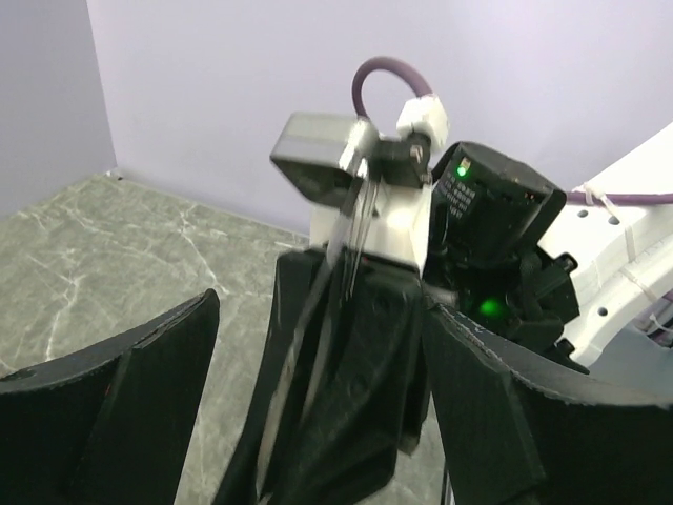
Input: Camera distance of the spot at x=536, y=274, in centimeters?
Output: Maybe 26.4 cm.
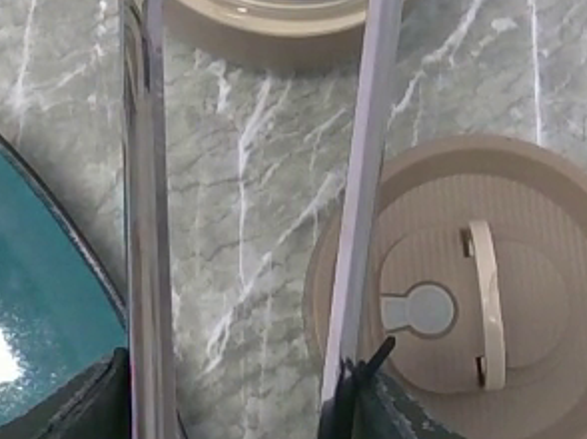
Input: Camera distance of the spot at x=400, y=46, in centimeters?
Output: Maybe 28.9 cm.
